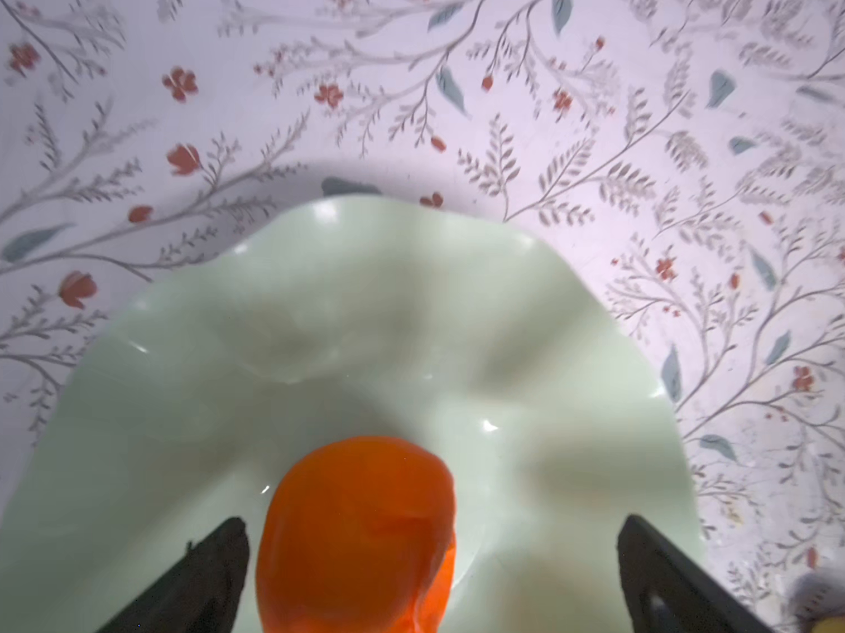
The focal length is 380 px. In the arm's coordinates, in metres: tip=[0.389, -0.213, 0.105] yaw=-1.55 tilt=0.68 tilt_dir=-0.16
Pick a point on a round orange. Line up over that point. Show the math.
Round orange: pixel (354, 539)
Where the gripper would land: (416, 511)
Offset right in the image ≈ -0.018 m
Offset up in the image ≈ -0.006 m
Image right, in the arm's axes = (cos(yaw), sin(yaw)) = (cos(-1.55), sin(-1.55)) = (0.021, -1.000)
Image up, in the arm's axes = (-sin(yaw), cos(yaw)) = (1.000, 0.021)
Move = offset right * image right + offset up * image up = -0.018 * (0.021, -1.000) + (-0.006) * (1.000, 0.021) = (-0.006, 0.018) m
New position = tip + move = (0.389, -0.213) + (-0.006, 0.018) = (0.383, -0.195) m
Length of the move = sqrt((-0.006)^2 + 0.018^2) = 0.019 m
Already lined up (within 0.02 m)? 0.019 < 0.02, so yes
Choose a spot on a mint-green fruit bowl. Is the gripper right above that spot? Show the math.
Mint-green fruit bowl: pixel (360, 313)
Where the gripper would land: (416, 511)
Offset right in the image ≈ -0.020 m
Offset up in the image ≈ 0.065 m
Image right, in the arm's axes = (cos(yaw), sin(yaw)) = (cos(-1.55), sin(-1.55)) = (0.021, -1.000)
Image up, in the arm's axes = (-sin(yaw), cos(yaw)) = (1.000, 0.021)
Move = offset right * image right + offset up * image up = -0.020 * (0.021, -1.000) + 0.065 * (1.000, 0.021) = (0.065, 0.021) m
New position = tip + move = (0.389, -0.213) + (0.065, 0.021) = (0.454, -0.192) m
Length of the move = sqrt(0.065^2 + 0.021^2) = 0.068 m
Lined up (within 0.02 m)? 0.068 >= 0.02, so no
